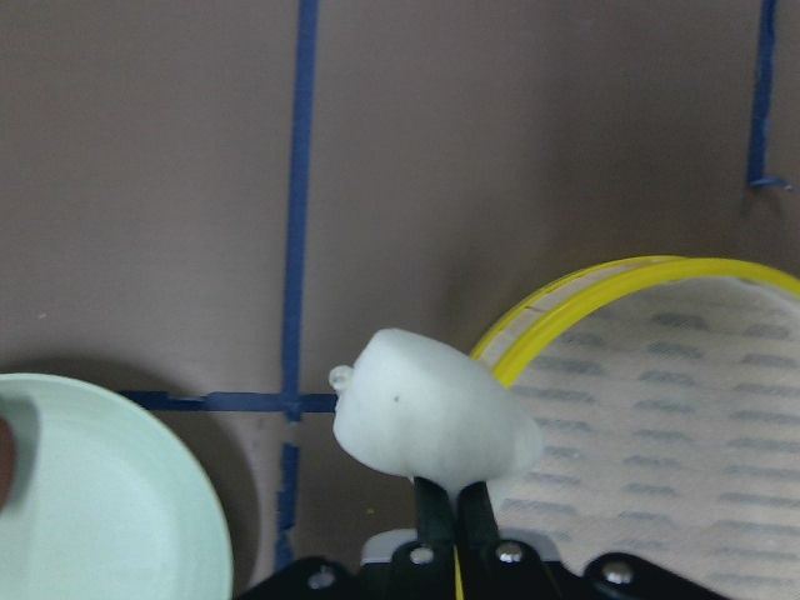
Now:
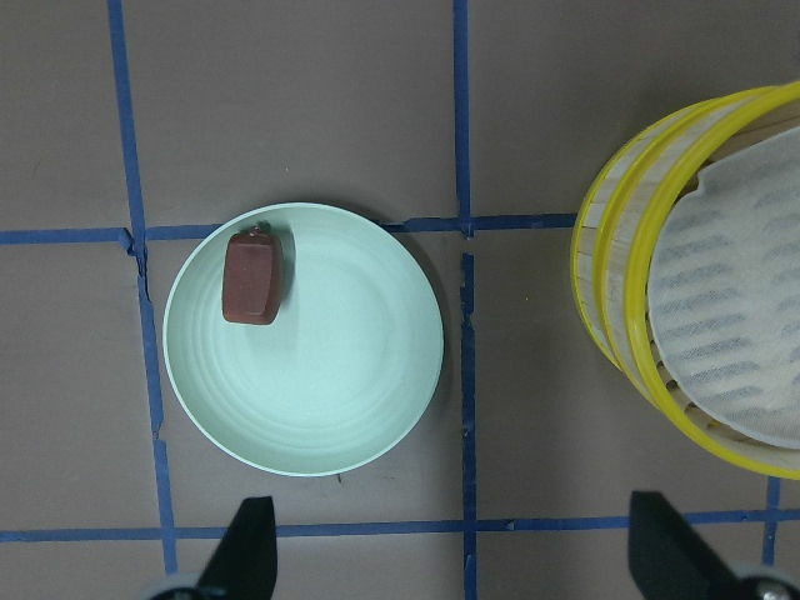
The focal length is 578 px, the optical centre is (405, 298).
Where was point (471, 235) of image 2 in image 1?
[298, 419]
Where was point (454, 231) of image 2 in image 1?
[274, 412]
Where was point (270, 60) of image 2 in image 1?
[28, 164]
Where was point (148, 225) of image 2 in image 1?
out of view
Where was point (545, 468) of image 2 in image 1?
out of view
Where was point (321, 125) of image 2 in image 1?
[94, 256]
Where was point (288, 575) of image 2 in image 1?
out of view
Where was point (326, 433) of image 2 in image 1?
out of view
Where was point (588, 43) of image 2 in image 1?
[465, 177]
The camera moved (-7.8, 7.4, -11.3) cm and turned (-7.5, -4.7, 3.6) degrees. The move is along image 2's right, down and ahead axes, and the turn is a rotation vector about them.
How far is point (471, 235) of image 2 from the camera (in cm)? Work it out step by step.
In image 1: (298, 419)
Lens distortion: small
Without the rotation = (298, 419) rotated by (7.5, 4.7, -3.6) degrees = (353, 346)
Shift in x = 353 - 471 = -118 px
Pixels from centre = 353 - 405 = -52 px
Depth = (focal length * move right - pixels from centre * move ahead) / shift = (578 * (-7.8) - (-52) * (-11.3)) / (-118) = (-4508.4 - 587.6) / (-118) = -5096 / (-118) = 43.2 cm
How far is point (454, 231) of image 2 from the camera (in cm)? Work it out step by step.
In image 1: (274, 412)
Lens distortion: small
Without the rotation = (274, 412) rotated by (7.5, 4.7, -3.6) degrees = (330, 340)
Shift in x = 330 - 454 = -124 px
Pixels from centre = 330 - 405 = -75 px
Depth = (focal length * move right - pixels from centre * move ahead) / shift = (578 * (-7.8) - (-75) * (-11.3)) / (-124) = (-4508.4 - 847.5) / (-124) = -5355.9 / (-124) = 43.2 cm
